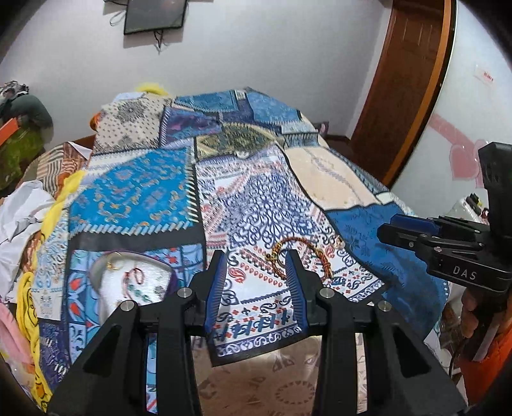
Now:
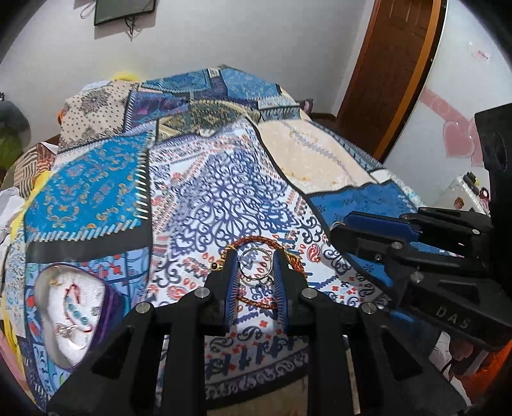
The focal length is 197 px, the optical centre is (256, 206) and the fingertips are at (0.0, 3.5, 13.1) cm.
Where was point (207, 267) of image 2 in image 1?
[257, 256]
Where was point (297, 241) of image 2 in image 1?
[318, 242]
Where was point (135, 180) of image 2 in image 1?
[186, 190]
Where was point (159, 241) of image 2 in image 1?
[212, 239]
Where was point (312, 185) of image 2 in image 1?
[329, 203]
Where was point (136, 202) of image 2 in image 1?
[187, 207]
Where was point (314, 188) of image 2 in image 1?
[330, 206]
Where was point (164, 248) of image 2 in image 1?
[222, 243]
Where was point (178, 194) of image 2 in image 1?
[225, 204]
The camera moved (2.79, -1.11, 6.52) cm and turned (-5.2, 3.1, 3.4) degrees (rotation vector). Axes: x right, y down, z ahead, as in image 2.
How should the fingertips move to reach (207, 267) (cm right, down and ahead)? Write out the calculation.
Match in image 1: (257, 256)
Lens distortion: small
With the camera's turn undone = (257, 256) rotated by (5.2, -3.1, -3.4) degrees = (249, 238)
Disparity in x = 249 - 207 = 42 px
Pixels from centre = 249 - 256 = -7 px
Depth = (focal length * move right - pixels from centre * move ahead) / disparity = (197 * 2.79 - (-7) * 6.52) / 42 = (549.63 - (-45.64)) / 42 = 595.27 / 42 = 14.2 cm
Right of the camera: about -3.8 cm
Down from the camera: about 4.7 cm
Offset = (right, down, depth) - fingertips = (-3.8, 4.7, 14.2) - (0.0, 3.5, 13.1) = (-3.8, 1.2, 1.1) cm
Is that point where the fingertips would close? maybe
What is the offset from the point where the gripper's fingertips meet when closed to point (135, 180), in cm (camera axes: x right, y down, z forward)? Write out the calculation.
Match in image 1: (186, 190)
Lens distortion: too large to triangulate
Depth: about 21.7 cm
Right of the camera: about -15.5 cm
Down from the camera: about -3.3 cm
Offset = (right, down, depth) - fingertips = (-15.5, -3.3, 21.7) - (0.0, 3.5, 13.1) = (-15.5, -6.8, 8.6) cm
Is that point where the fingertips would close? no
